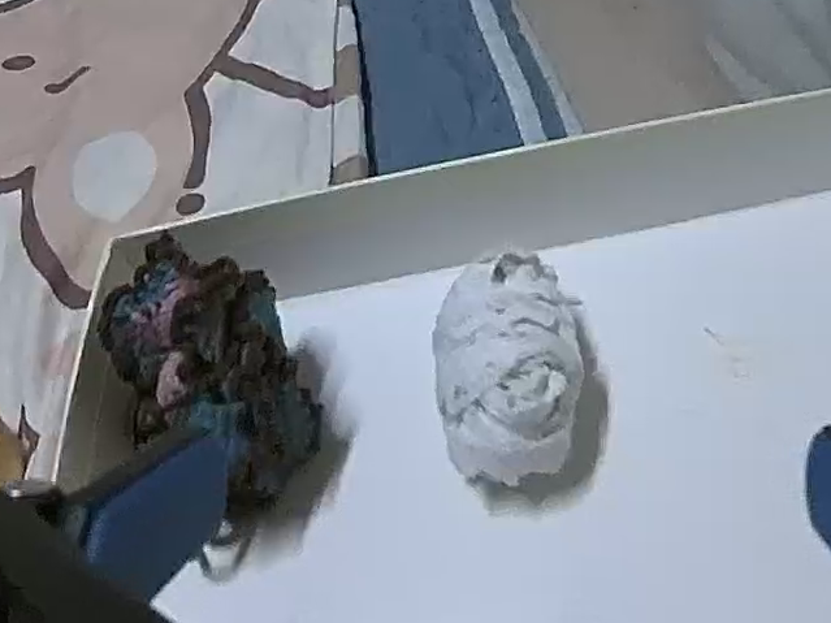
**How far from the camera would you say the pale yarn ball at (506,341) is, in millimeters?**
The camera is 296 millimeters from the pale yarn ball at (506,341).

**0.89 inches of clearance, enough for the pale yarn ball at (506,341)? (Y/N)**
N.

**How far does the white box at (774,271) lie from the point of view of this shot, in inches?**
Looks like 14.0 inches.

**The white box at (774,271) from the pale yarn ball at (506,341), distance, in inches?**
Approximately 4.6 inches.

